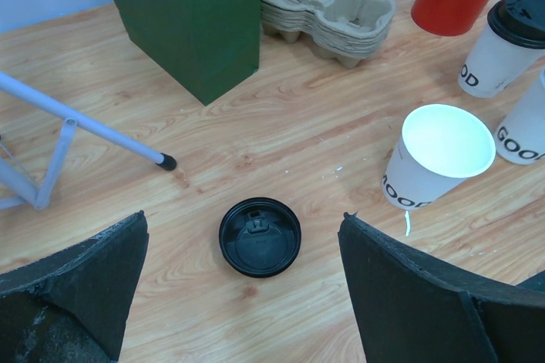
lateral correction for the white cup @ (532, 129): 34 cm right
the green bag @ (193, 29) offset from gripper (L/R): 6 cm left
the green bag @ (193, 29) distance along gripper axis: 30 cm
